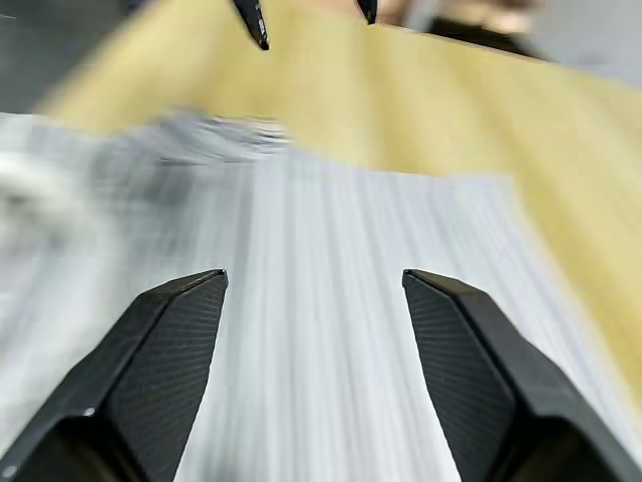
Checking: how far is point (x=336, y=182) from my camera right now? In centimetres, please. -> 29.9 centimetres.
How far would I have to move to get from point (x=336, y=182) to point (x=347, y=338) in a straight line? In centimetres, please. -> 16.0 centimetres.
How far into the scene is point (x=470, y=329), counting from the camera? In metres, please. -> 0.062 metres.
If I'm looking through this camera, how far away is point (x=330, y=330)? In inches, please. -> 8.0 inches.
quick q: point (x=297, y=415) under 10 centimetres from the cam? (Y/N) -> N.
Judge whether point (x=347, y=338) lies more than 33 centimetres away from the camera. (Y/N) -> N.
